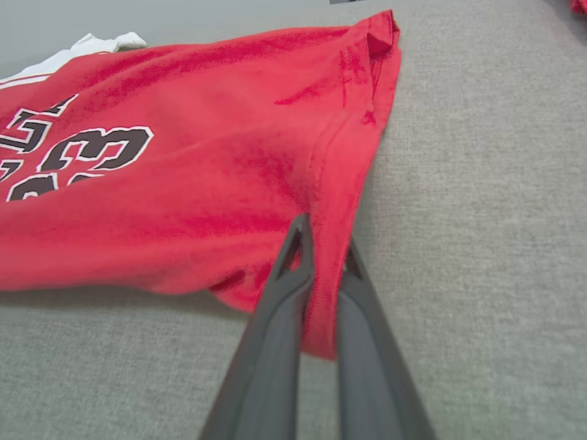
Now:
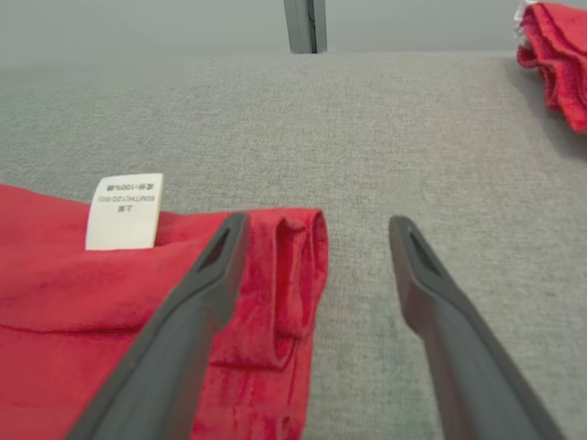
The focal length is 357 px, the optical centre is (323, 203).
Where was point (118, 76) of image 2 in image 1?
[196, 33]
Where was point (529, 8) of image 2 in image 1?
out of view
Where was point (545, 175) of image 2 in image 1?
[568, 58]
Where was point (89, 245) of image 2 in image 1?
moved
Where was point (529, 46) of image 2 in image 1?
out of view
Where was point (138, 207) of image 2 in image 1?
moved
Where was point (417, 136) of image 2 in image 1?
[458, 43]
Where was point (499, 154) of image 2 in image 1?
[528, 47]
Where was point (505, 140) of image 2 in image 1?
[534, 38]
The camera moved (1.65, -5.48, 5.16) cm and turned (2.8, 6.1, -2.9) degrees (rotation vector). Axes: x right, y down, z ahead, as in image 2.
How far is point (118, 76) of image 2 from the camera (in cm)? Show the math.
Match in image 1: (196, 33)
Lens distortion: small
Without the rotation = (196, 33) rotated by (-2.8, -6.1, 2.9) degrees = (164, 40)
Disparity in x = 164 - 118 = 46 px
Pixels from centre = 164 - 323 = -159 px
Depth = (focal length × move right - pixels from centre × move ahead) / disparity = (357 × 1.65 - (-159) × 5.16) / 46 = (589.05 - (-820.44)) / 46 = 1409.49 / 46 = 30.6 cm
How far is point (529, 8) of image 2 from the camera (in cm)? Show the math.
Match in image 1: out of view, so can't triangulate
Depth ≈ 24.5 cm
